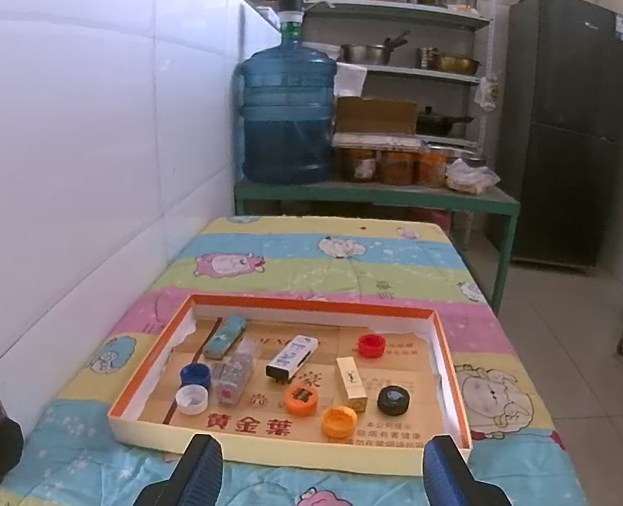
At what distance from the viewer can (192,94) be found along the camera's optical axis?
820 millimetres

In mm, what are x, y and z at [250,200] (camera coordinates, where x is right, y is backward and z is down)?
(-174, -1246, -155)

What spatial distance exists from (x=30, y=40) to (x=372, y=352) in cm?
48.9

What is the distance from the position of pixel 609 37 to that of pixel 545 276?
133.9 cm

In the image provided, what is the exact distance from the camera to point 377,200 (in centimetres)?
119.2

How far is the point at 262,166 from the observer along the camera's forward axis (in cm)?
122.8

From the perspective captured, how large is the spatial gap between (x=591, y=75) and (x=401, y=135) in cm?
132.6

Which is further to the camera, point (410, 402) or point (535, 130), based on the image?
point (535, 130)

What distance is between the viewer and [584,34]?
164.5cm

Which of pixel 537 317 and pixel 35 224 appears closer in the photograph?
pixel 35 224

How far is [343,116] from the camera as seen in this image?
1265 mm

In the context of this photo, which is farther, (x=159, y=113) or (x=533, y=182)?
(x=533, y=182)

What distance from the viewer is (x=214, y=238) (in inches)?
32.61

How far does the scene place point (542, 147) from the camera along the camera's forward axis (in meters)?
1.908

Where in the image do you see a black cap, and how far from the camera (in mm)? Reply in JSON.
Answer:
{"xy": [394, 399], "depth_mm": 376}

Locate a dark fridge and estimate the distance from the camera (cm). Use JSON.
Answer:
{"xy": [564, 129], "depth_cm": 186.1}

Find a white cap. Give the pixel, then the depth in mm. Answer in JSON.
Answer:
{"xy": [190, 399], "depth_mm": 384}

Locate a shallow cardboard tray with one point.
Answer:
(227, 446)

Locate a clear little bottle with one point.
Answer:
(235, 372)

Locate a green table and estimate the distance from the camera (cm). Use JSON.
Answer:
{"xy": [376, 196], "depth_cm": 119.0}

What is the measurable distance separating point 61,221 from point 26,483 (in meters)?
0.272

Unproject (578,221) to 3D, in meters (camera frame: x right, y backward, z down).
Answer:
(1.423, -2.029, -0.227)

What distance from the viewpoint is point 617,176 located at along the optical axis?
2023 mm
